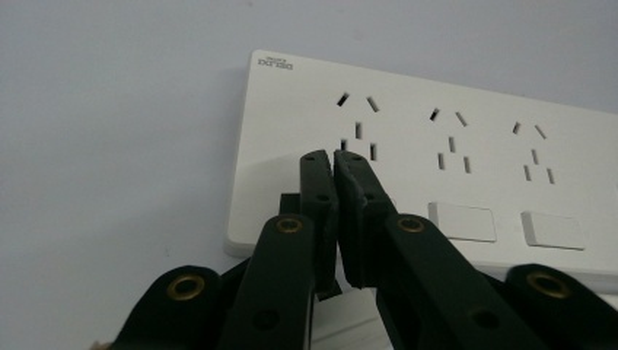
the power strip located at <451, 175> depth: 13.3 centimeters
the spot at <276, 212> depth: 11.5 centimeters
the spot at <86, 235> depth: 12.1 centimeters
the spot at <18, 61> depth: 14.0 centimeters
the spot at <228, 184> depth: 13.9 centimeters
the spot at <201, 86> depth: 15.4 centimeters
